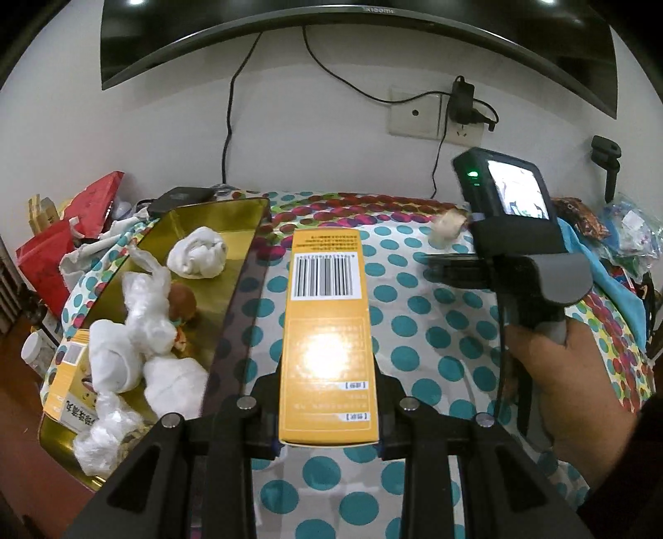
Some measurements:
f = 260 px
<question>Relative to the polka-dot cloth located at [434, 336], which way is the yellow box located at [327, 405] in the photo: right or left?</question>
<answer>left</answer>
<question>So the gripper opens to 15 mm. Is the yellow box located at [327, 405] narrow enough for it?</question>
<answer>no</answer>
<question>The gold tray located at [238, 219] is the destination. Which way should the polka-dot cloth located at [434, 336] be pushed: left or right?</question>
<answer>left</answer>
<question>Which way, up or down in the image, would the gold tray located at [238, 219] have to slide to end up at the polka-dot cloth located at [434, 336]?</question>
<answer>down</answer>
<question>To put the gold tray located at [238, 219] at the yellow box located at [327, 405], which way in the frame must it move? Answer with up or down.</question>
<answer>down</answer>
